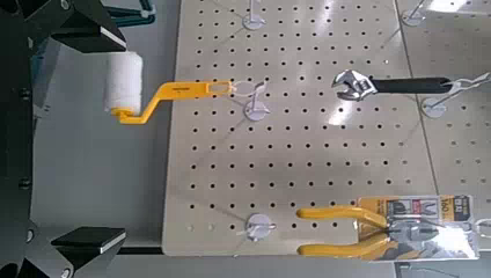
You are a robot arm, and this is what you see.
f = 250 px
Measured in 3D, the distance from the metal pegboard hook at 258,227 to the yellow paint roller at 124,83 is 10.0 inches.
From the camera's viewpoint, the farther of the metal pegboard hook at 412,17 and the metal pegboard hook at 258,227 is the metal pegboard hook at 412,17.
